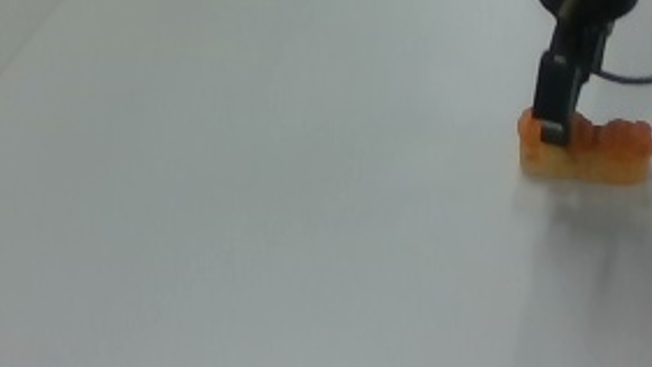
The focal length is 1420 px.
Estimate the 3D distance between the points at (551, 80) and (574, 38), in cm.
3.7
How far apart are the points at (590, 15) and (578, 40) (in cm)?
2.5
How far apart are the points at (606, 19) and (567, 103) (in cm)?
6.8
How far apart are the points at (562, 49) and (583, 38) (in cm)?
1.9
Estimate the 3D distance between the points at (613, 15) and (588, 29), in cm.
2.1
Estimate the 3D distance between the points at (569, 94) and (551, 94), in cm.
1.4
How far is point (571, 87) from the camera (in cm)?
105.1
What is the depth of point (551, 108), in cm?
107.9
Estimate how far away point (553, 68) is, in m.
1.050
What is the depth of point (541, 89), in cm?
106.5
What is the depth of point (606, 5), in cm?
103.6
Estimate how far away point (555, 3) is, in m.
1.053
